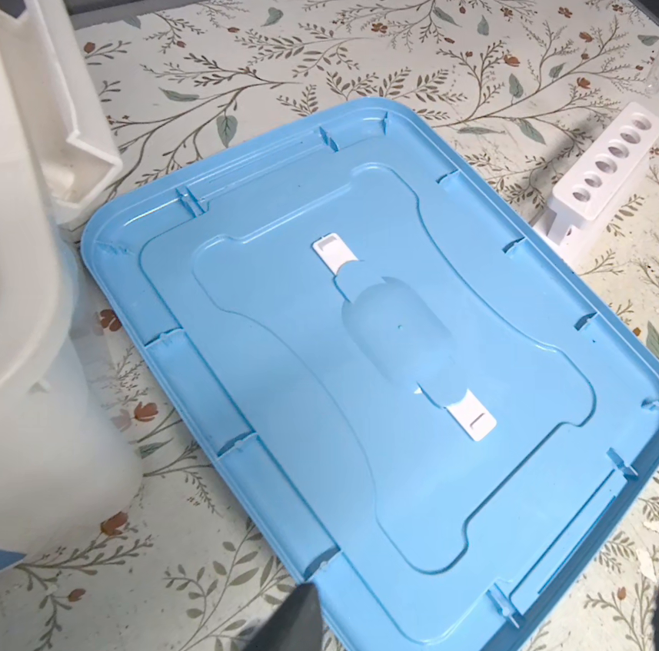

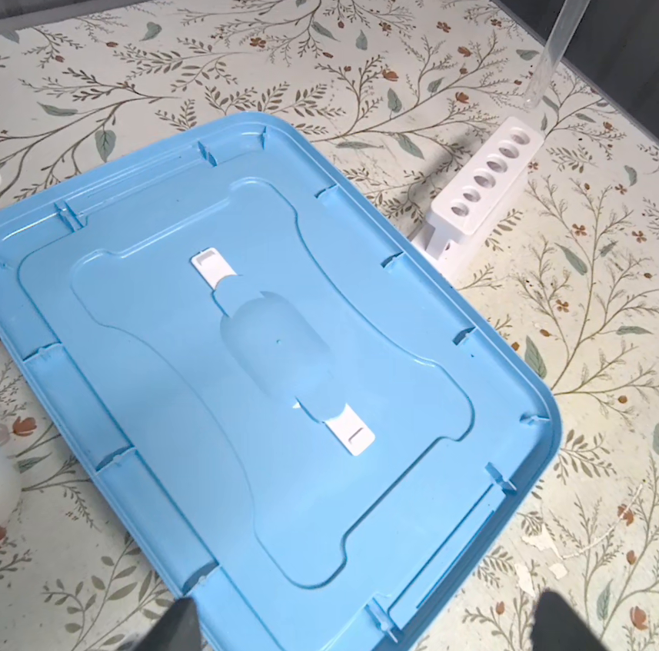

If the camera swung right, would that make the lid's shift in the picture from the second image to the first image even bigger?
No.
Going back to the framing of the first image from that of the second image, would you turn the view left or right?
Left.
